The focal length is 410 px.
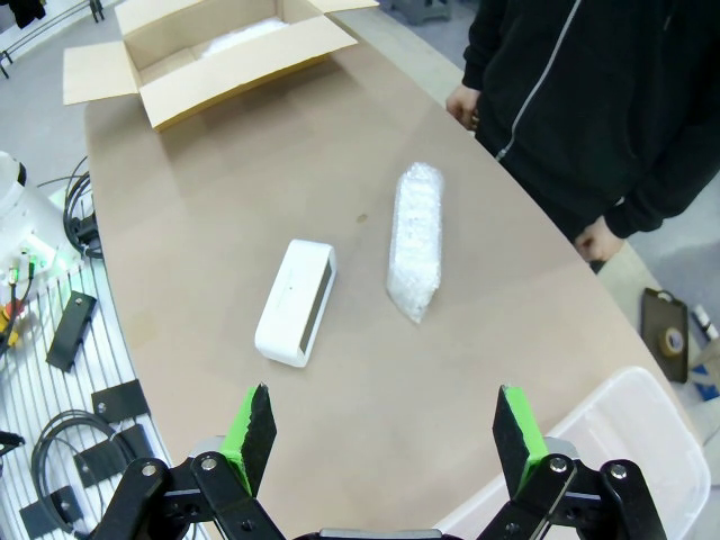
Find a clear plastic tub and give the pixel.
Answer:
(630, 451)

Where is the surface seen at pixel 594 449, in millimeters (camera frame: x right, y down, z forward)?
(294, 214, 424)

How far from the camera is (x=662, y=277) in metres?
1.580

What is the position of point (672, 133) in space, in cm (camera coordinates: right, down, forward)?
(43.6, -20.4, 42.6)

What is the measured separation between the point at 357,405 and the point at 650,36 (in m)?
0.581

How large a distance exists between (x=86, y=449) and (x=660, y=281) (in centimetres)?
216.1

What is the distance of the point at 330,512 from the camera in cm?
39.2

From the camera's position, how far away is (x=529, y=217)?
1.827 feet

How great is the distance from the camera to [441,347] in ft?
1.557

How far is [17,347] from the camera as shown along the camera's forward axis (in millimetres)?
605

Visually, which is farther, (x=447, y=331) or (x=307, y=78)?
(x=307, y=78)

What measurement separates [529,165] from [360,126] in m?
0.286

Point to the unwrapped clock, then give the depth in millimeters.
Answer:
(295,299), 422 millimeters

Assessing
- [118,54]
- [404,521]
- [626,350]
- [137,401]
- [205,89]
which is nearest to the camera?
[404,521]

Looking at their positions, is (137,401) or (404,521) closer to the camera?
(404,521)

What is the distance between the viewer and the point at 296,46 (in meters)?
0.569

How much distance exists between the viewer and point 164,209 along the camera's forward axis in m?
0.562

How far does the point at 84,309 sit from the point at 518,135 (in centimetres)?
80.9

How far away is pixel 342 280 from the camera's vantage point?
51.2cm
